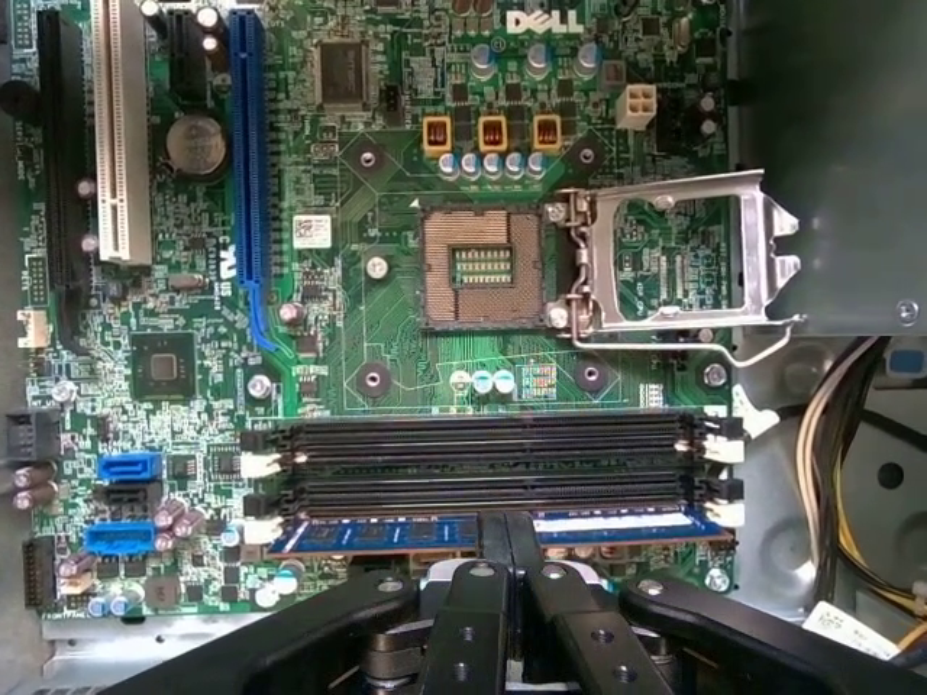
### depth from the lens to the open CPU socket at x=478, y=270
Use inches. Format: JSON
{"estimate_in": 7.7}

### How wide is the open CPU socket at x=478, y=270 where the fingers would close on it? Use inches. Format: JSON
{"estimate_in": 1.6}

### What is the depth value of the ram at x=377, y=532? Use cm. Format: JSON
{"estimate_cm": 17.6}

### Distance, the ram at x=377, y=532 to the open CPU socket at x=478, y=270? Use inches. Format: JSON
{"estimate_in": 3.6}

